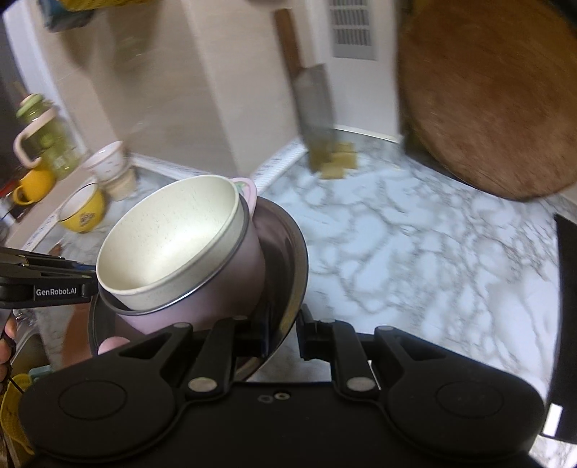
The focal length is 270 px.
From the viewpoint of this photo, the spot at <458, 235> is 343 millimeters away.
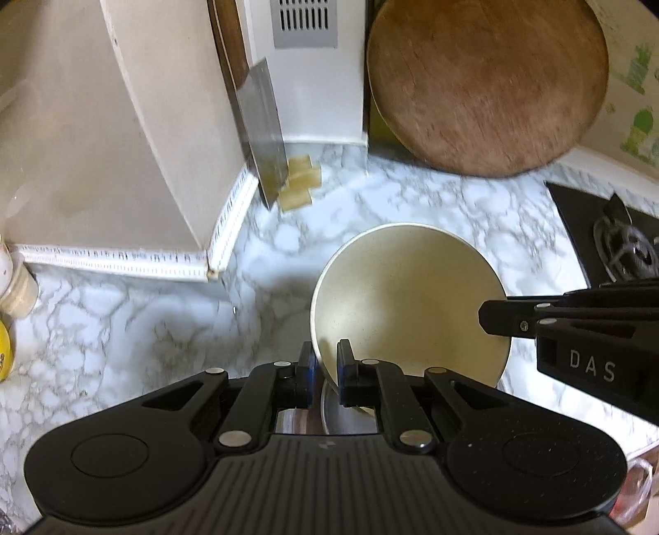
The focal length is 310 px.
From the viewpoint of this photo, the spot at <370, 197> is 438 millimeters away.
